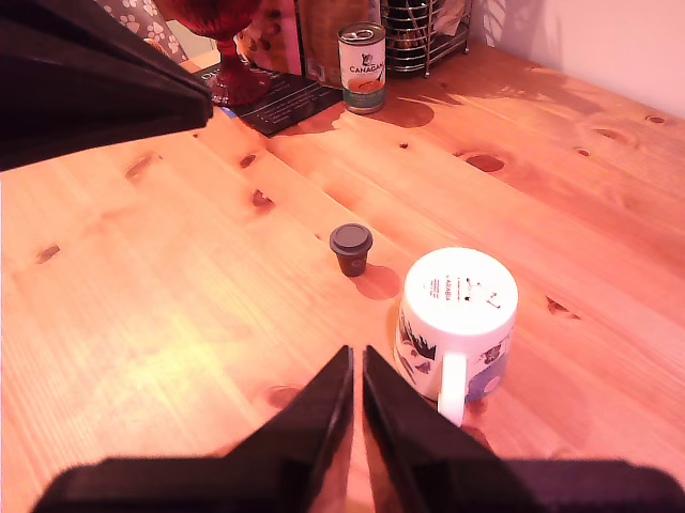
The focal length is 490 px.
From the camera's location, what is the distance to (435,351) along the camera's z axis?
29.2 centimetres

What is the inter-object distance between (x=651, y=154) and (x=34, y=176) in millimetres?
682

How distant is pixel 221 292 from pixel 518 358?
25.1cm

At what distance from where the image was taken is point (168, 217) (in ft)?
1.62

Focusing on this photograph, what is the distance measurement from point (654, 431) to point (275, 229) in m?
0.34

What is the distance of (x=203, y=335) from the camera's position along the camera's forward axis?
0.40 metres

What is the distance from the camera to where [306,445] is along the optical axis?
0.269 feet

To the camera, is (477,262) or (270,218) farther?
(270,218)

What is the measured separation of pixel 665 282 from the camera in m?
0.41

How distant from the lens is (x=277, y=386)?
36.4 centimetres

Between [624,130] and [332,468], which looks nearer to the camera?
[332,468]

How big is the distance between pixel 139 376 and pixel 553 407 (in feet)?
1.00

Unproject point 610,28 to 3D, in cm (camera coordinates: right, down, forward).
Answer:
(31.4, -27.5, 58.7)

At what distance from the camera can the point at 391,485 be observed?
0.09 metres

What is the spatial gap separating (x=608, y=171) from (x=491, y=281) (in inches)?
11.82

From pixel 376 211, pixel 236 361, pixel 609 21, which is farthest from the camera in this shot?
pixel 609 21

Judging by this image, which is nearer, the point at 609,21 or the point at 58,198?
the point at 58,198

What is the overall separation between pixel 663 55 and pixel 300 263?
18.91 inches

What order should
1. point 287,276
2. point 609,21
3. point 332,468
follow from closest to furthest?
point 332,468 → point 287,276 → point 609,21

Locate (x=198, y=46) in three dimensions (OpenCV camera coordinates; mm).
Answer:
(-264, -370, 860)

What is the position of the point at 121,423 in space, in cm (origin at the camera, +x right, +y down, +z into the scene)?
(-16.3, 12.1, 35.2)

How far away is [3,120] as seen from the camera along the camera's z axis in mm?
145

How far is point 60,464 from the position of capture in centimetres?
33.5
